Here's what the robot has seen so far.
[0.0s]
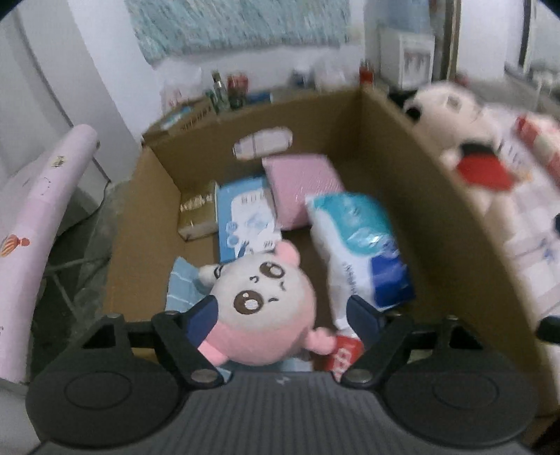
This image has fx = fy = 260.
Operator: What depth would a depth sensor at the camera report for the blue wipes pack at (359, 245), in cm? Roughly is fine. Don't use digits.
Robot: twenty-one centimetres
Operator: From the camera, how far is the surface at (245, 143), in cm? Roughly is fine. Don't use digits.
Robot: thirty centimetres
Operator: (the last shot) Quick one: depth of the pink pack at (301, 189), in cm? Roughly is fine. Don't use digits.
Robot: twenty-eight centimetres
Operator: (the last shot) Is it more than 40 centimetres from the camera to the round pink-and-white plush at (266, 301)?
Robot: no
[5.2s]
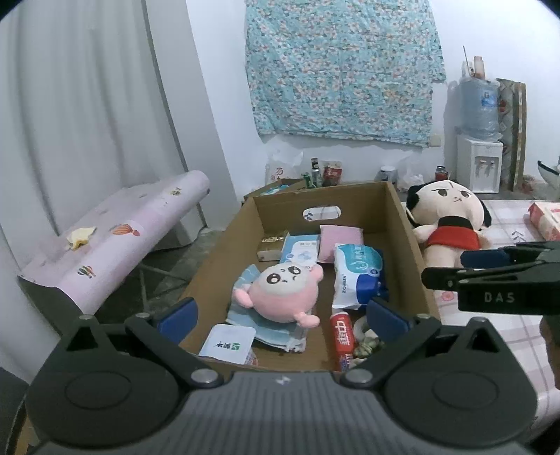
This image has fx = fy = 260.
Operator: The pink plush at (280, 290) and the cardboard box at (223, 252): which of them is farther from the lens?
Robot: the cardboard box
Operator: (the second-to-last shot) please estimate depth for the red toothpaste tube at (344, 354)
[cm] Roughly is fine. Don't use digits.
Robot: nineteen centimetres
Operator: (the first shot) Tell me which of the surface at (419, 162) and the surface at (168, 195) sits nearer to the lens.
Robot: the surface at (419, 162)
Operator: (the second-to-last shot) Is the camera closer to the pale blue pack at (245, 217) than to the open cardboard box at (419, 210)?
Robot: no
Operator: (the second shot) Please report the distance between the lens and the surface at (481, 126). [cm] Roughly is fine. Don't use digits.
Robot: one hundred fourteen centimetres
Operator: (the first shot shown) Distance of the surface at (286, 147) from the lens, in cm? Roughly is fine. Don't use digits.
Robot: thirty-two centimetres
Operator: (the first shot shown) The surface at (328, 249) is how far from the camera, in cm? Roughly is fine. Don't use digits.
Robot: twenty-one centimetres
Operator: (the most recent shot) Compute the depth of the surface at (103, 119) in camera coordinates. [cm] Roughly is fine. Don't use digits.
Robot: one hundred one centimetres
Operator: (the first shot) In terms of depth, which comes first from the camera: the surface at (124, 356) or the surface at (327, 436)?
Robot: the surface at (327, 436)
